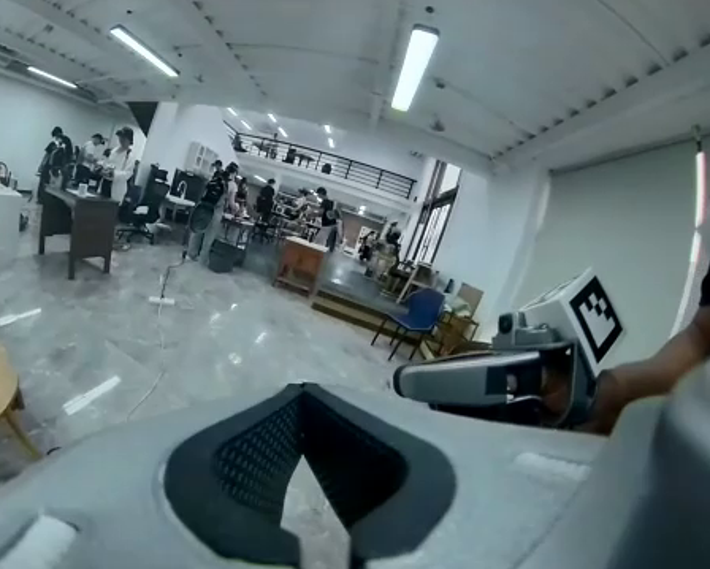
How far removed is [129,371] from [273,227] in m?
3.766

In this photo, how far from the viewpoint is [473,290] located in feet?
10.305

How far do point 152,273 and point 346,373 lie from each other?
7.664 feet

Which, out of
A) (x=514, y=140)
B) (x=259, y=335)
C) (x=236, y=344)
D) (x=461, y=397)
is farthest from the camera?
(x=514, y=140)

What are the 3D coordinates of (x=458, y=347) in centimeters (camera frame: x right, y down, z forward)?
(89.2, 54.0, 202.1)

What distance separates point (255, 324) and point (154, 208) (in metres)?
2.887

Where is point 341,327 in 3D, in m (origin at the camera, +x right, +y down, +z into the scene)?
(-0.156, 0.520, 2.897)

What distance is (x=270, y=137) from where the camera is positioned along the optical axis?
4.371 m

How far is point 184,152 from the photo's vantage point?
3661mm

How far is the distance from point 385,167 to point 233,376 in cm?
490.3

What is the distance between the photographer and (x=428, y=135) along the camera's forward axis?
3.128m

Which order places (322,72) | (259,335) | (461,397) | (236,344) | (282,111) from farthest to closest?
(282,111)
(322,72)
(259,335)
(236,344)
(461,397)

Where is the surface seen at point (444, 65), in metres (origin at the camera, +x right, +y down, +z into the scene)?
(0.926, -1.965, 1.713)

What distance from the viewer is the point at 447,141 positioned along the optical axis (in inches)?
124.17

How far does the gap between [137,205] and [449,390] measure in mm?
4527

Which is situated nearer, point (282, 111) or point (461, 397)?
point (461, 397)

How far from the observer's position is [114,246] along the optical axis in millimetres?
2152

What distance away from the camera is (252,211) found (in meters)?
4.336

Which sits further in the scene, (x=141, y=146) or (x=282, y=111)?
(x=141, y=146)

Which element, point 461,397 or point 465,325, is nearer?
point 461,397

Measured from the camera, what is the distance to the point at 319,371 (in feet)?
6.163

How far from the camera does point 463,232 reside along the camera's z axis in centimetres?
385.4

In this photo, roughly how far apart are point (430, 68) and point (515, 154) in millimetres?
1629
